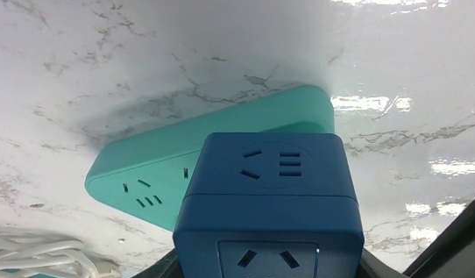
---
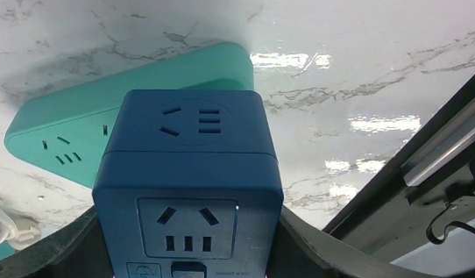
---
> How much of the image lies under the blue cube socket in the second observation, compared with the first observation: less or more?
more
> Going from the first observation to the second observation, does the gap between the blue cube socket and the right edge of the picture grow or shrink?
grow
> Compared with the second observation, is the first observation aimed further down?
no
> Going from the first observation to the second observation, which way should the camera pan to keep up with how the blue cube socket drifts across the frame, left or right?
left
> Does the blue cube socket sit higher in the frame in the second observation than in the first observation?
yes
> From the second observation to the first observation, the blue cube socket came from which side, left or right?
left
